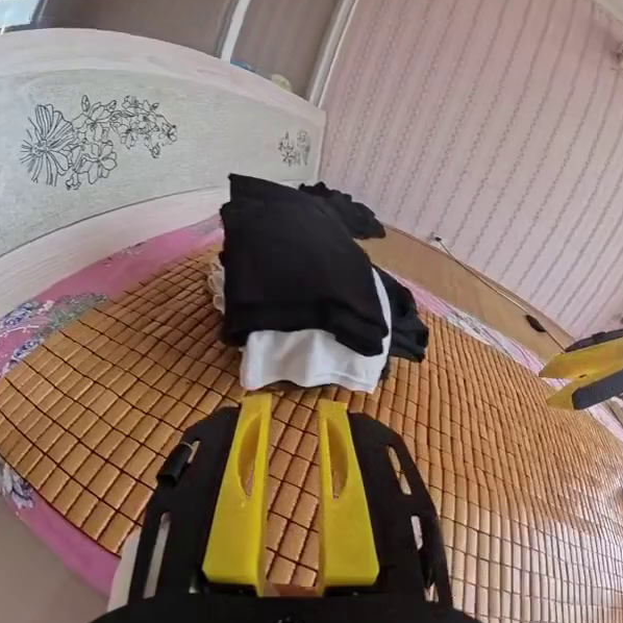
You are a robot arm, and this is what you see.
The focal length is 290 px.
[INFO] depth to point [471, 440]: 18.4 inches
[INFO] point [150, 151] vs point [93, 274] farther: point [150, 151]
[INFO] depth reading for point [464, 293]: 48.5 inches
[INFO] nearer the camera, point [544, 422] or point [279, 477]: point [279, 477]
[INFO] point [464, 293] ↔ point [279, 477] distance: 47.3 inches
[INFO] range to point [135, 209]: 27.0 inches
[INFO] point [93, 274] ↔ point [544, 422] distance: 46.3 inches
